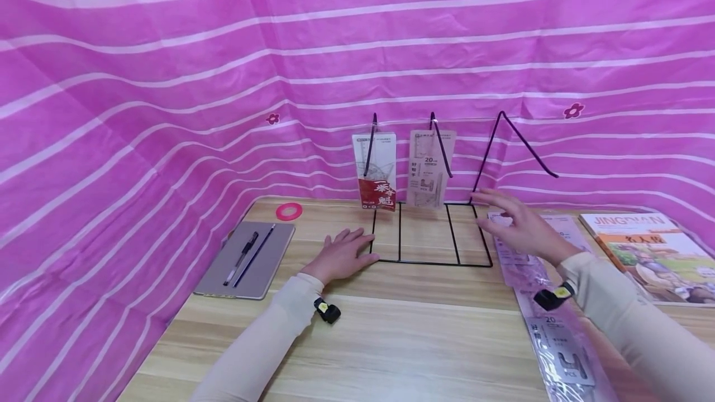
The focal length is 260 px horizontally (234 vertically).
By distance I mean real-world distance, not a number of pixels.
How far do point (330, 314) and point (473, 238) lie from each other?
1.190 feet

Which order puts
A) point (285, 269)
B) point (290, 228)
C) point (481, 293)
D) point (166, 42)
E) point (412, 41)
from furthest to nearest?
point (290, 228), point (285, 269), point (481, 293), point (412, 41), point (166, 42)

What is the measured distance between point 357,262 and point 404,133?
30.5 centimetres

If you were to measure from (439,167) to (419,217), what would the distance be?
0.176 metres

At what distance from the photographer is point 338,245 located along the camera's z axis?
1.773ft

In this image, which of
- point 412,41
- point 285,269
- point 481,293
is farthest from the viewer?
point 285,269

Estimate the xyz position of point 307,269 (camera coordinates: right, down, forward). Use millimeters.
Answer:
(-98, 138, 471)

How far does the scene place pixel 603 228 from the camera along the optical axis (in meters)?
0.579

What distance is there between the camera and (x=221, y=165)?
1.943 feet

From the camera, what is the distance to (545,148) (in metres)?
0.551

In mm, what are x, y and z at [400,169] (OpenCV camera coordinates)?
(93, -83, 619)

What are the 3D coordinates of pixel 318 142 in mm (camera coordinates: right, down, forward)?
(-98, -146, 591)

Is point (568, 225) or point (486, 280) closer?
point (486, 280)

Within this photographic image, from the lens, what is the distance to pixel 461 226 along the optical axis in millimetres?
624

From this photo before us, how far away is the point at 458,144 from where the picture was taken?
0.562m

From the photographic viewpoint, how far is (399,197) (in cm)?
71.2

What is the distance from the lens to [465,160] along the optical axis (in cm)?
60.4

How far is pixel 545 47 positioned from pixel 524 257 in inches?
16.75

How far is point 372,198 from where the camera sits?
597 millimetres

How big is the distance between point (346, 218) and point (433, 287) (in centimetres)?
28.0

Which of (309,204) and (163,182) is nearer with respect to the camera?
(163,182)

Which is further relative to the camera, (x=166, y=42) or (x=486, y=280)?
(x=486, y=280)

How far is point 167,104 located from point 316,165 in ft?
1.042
